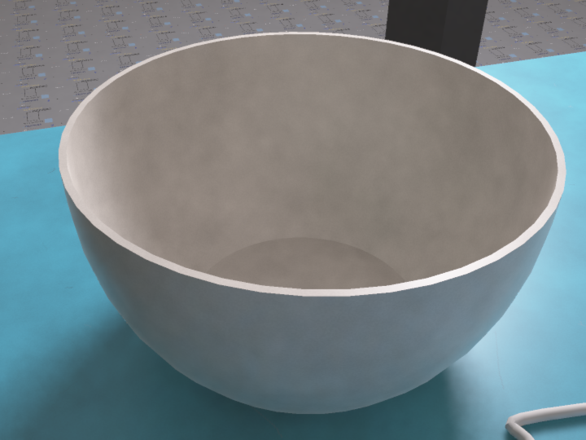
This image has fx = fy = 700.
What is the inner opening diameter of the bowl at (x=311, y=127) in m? roughly 0.243 m
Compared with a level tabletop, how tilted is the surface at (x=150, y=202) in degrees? roughly 65 deg
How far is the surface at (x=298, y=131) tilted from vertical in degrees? roughly 18 deg
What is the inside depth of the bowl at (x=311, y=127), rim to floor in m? roughly 0.131 m
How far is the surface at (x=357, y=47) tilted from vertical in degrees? roughly 1 deg
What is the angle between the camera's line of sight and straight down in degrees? roughly 53 deg
